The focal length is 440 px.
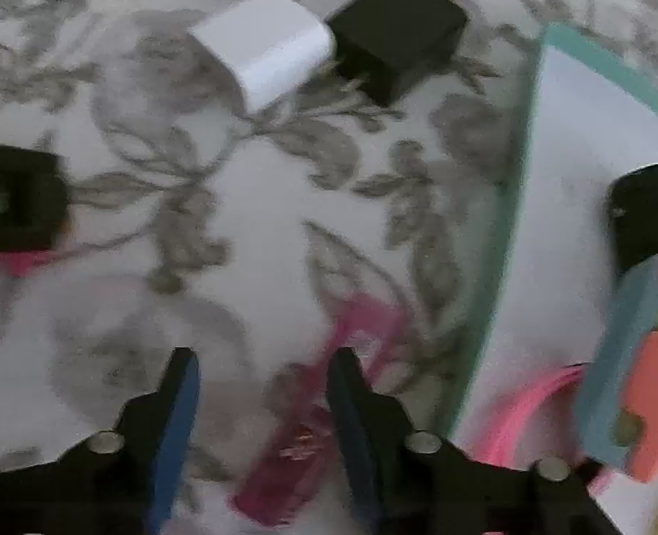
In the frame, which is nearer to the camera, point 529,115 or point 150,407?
point 150,407

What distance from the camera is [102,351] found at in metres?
0.134

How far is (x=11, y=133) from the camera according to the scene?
15.2cm

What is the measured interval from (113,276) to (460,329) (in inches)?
4.84

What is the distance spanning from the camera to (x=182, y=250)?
0.147m

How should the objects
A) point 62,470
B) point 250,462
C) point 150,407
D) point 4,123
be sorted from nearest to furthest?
point 62,470, point 150,407, point 250,462, point 4,123

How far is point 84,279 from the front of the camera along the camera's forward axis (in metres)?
0.140

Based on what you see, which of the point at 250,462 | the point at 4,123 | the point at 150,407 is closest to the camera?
the point at 150,407

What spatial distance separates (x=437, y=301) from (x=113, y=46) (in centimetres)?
17.9

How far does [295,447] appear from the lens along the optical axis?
12.5 cm

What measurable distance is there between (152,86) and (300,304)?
110 millimetres

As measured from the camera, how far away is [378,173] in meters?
0.163

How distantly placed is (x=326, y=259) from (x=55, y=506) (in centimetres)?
11.5

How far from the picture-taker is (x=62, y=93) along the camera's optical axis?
6.27 inches

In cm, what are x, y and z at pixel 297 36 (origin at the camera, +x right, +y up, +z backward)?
(-0.9, 8.5, -14.7)

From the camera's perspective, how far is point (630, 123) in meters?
0.181

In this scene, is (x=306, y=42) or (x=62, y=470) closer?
(x=62, y=470)

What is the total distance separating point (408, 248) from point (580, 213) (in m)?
0.080

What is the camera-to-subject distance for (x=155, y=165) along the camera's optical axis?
0.507ft

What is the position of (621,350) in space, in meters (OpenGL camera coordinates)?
(0.093, -0.027, -0.116)

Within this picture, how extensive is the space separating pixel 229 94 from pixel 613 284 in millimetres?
176

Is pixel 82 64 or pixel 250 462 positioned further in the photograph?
pixel 82 64

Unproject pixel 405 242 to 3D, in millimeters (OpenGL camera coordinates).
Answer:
(27, 9, -157)
